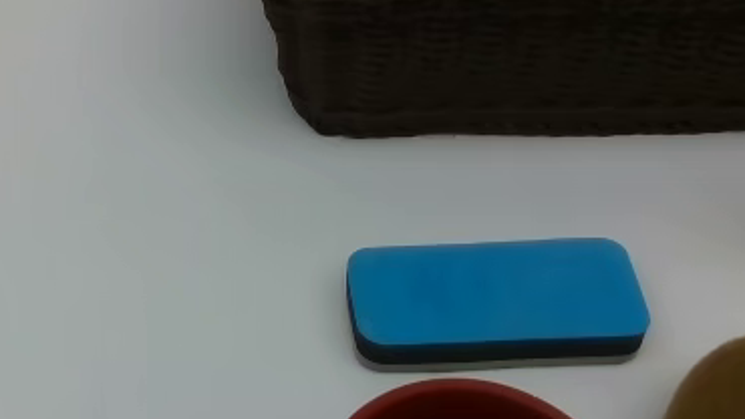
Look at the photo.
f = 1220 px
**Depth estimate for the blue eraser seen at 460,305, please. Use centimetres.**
47.9 centimetres.

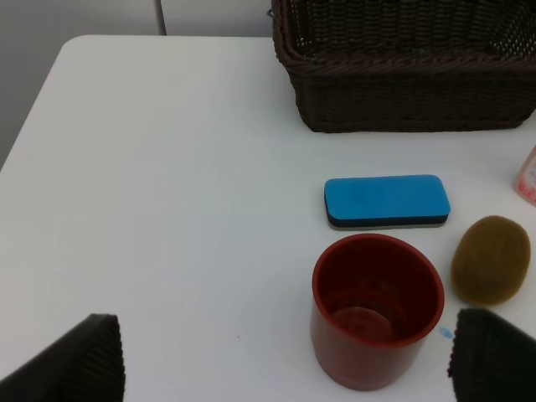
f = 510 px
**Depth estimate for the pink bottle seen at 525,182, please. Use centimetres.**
49.8 centimetres.

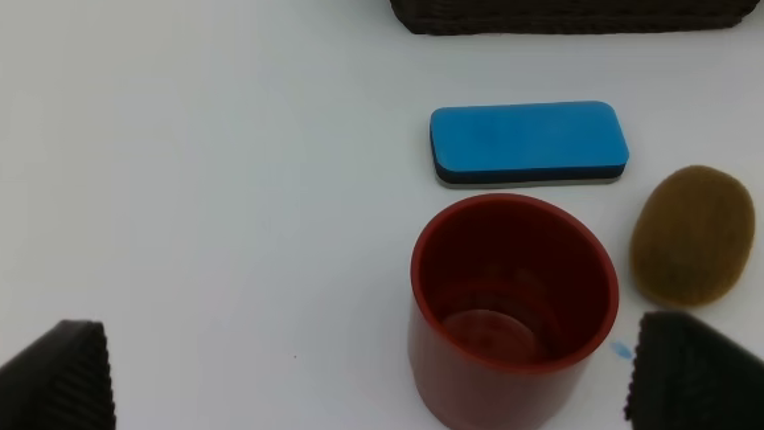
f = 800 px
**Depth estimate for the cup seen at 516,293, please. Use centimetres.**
39.5 centimetres.

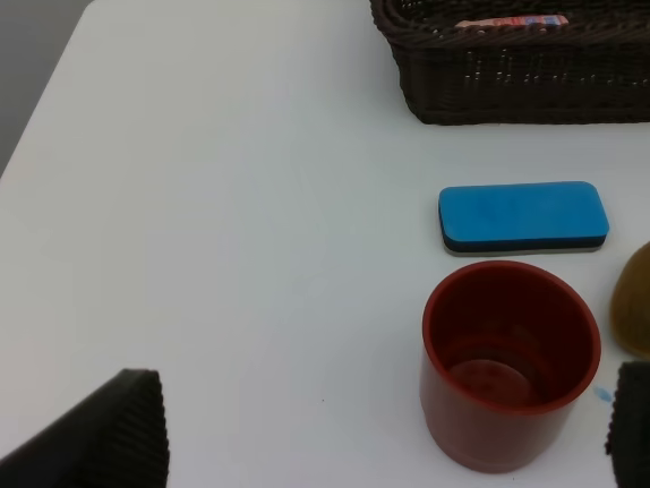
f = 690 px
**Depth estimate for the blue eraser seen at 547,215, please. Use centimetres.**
47.0 centimetres.

